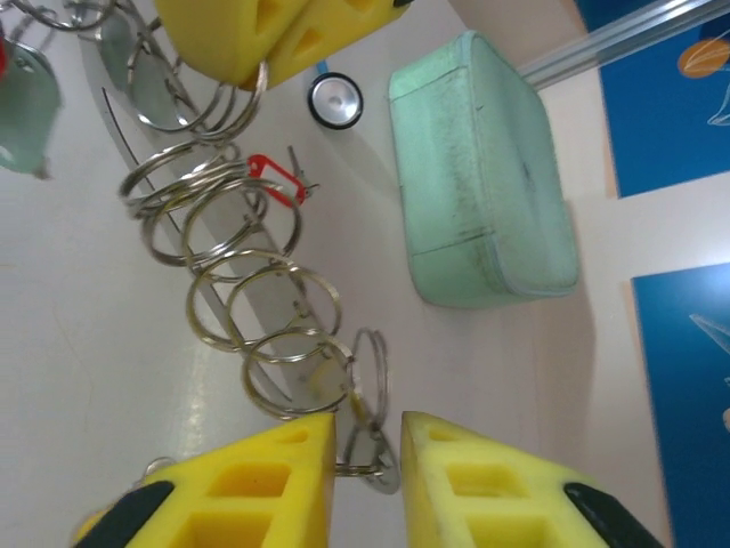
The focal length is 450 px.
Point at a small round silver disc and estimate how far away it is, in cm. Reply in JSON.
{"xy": [334, 99], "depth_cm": 35.9}
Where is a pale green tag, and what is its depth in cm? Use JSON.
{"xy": [23, 101], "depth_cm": 20.2}
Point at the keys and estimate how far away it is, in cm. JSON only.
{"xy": [299, 174], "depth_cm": 33.1}
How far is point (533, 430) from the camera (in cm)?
58.1
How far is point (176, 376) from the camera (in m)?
0.234
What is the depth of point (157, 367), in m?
0.228
